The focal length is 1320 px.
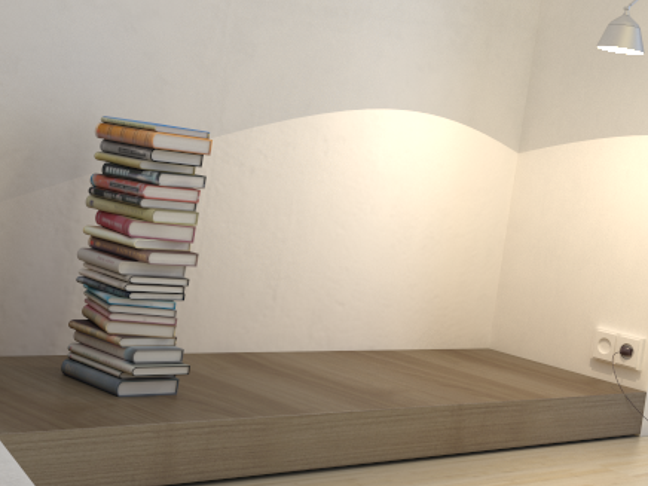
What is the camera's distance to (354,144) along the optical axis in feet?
14.8

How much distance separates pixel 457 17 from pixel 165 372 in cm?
201

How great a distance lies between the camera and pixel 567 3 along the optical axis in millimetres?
5075

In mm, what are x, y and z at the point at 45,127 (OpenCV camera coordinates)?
(-769, -320, 3620)

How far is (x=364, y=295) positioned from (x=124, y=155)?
1.47 metres

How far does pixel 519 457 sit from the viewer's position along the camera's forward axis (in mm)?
4167

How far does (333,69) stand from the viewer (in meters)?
4.39

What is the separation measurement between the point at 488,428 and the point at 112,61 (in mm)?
1599

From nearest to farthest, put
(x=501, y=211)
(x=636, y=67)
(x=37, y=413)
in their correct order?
(x=37, y=413)
(x=636, y=67)
(x=501, y=211)

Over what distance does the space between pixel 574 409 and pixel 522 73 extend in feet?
4.59

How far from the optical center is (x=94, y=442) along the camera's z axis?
3.03m

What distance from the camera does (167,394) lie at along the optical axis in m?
3.48

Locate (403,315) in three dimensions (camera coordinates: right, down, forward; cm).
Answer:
(29, 26, 486)

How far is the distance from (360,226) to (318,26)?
29.1 inches

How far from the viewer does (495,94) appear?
16.5ft

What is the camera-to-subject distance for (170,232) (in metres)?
3.43

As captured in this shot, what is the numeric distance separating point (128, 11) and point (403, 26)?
120 cm

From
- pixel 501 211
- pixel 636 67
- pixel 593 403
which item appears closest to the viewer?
pixel 593 403

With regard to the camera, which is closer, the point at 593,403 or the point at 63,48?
the point at 63,48

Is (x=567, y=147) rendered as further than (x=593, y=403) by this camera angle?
Yes

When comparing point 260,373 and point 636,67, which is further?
point 636,67

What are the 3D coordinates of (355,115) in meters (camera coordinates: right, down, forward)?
(0.11, -0.44, 4.50)

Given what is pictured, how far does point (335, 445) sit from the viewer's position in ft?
11.9
